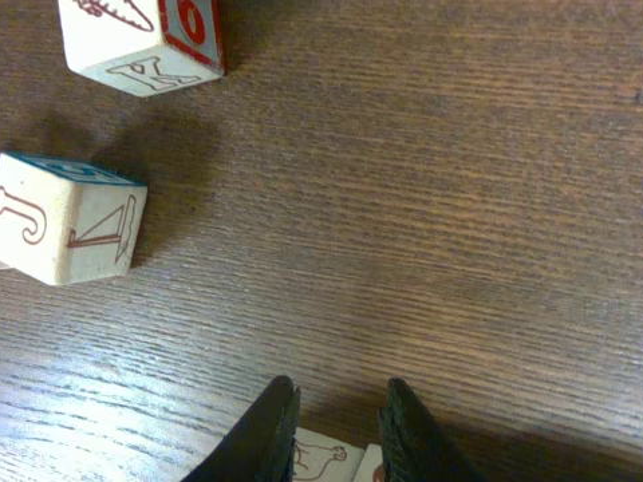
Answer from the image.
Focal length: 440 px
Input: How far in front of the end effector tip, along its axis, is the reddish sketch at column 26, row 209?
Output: 40 mm
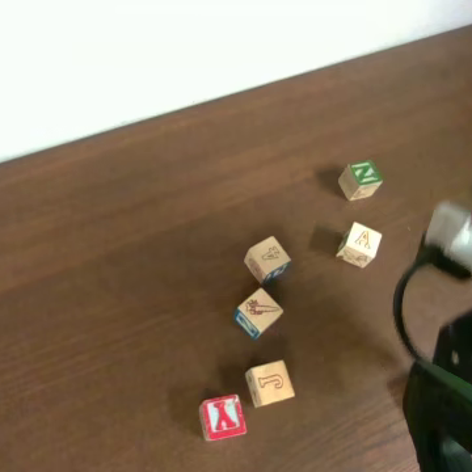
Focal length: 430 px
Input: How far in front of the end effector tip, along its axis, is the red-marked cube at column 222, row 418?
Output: 169 mm
